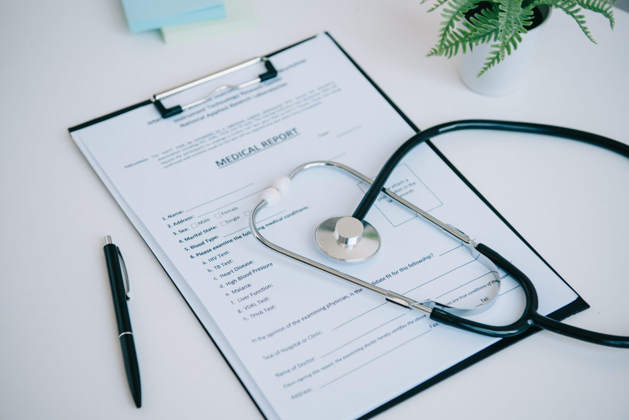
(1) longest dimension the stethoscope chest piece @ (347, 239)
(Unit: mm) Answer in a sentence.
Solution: In real life, the stethoscope chest piece @ (347, 239) is about 48mm long.
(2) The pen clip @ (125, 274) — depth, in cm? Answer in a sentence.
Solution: The distance from the camera to the pen clip @ (125, 274) is 51.7cm.
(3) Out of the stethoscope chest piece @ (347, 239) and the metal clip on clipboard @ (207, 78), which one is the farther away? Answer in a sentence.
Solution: Comparing the stethoscope chest piece @ (347, 239) with the metal clip on clipboard @ (207, 78), the object at greater depth is the metal clip on clipboard.
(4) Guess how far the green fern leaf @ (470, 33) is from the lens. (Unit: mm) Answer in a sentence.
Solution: The green fern leaf @ (470, 33) appears at a camera distance of 548mm.
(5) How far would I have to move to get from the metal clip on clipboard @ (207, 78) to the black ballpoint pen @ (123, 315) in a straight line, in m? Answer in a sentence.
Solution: Between the metal clip on clipboard @ (207, 78) and the black ballpoint pen @ (123, 315), the distance is 0.233m.
